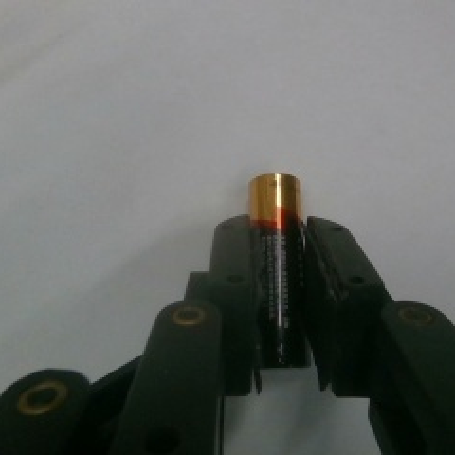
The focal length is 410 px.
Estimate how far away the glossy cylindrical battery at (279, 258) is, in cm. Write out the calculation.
True size: about 4.4 cm
Edges: (273, 173), (287, 366)
Apparent size = sqrt((287 - 273)^2 + (366 - 173)^2) = 194 px
Depth = focal length * true size / apparent size = 410 * 4.4 / 194 = 9.3 cm
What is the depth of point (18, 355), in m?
0.10
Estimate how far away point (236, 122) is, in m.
0.13
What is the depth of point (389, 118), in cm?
14.0
